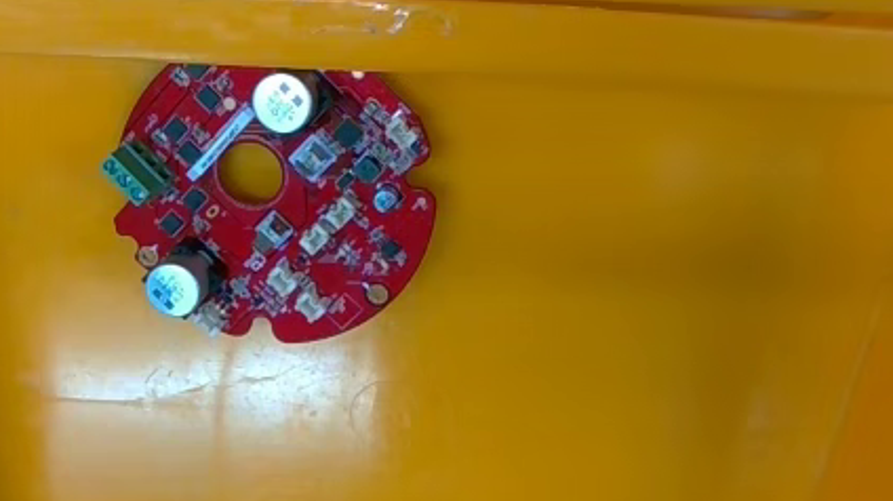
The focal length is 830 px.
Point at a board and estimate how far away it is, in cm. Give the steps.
Position in the image: (276, 201)
Edge pixels: (125, 198), (434, 213)
Apparent size = sqrt((434 - 125)^2 + (213 - 198)^2) = 309 px
True size: about 8.5 cm
Depth = focal length * true size / apparent size = 830 * 8.5 / 309 = 22.8 cm
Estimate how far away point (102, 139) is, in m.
0.24
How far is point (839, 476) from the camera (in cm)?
28.1
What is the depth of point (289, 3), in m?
0.16
